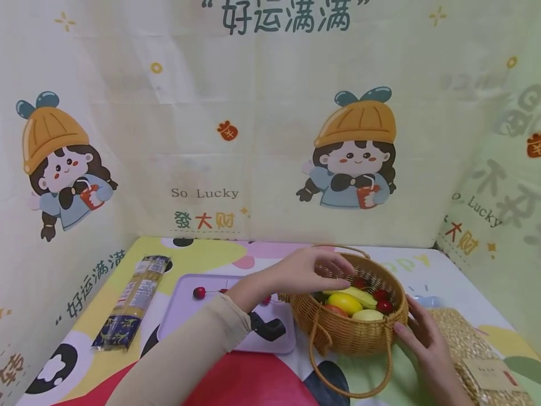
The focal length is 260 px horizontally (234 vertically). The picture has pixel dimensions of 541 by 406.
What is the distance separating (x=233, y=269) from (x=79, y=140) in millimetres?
575

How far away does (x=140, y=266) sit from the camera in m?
0.70

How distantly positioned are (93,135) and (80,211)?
241mm

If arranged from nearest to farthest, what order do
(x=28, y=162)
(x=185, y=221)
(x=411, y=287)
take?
(x=28, y=162) < (x=411, y=287) < (x=185, y=221)

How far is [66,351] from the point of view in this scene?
0.50 m

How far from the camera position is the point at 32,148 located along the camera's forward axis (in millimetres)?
498

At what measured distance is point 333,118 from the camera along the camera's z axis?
70.3cm

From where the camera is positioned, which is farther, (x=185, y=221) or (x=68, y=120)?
(x=185, y=221)

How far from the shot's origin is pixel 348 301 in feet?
2.04

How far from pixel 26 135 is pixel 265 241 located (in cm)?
68.8

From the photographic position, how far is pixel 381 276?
0.63 meters

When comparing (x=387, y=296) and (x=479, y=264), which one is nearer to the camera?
(x=387, y=296)

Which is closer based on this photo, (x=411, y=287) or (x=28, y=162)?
(x=28, y=162)

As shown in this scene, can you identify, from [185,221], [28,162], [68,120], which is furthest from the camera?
[185,221]

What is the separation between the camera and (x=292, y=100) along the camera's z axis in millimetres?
688

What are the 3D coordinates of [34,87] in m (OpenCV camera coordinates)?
(-0.518, -0.282, 0.514)

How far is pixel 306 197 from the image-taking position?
818mm

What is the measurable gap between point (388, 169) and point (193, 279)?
0.64 metres

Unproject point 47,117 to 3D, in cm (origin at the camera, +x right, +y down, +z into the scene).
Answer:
(-51.2, -21.9, 54.1)

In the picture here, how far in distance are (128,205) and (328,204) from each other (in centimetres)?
63.4

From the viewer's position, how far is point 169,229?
0.85 m

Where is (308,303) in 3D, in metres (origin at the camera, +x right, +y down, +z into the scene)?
(0.073, 0.217, 0.520)

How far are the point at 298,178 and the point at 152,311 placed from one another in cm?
55.9
